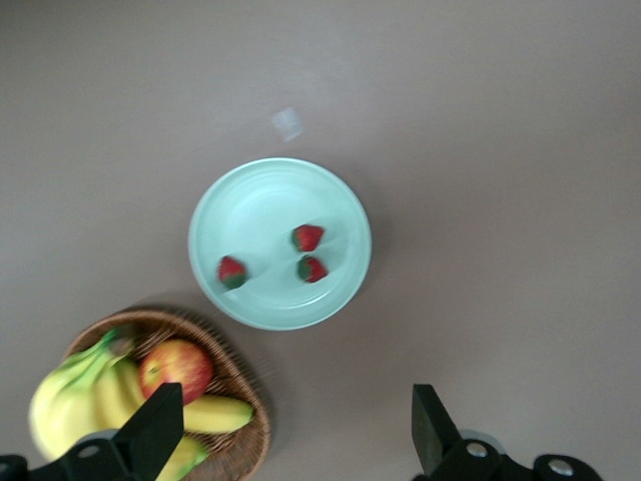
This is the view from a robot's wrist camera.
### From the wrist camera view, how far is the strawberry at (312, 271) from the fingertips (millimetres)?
276 mm.

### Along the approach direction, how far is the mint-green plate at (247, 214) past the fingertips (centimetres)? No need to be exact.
28 cm.

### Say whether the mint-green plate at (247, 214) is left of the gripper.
Yep.

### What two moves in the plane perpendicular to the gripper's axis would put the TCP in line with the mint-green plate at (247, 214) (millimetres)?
Left by 76 mm, up by 72 mm.

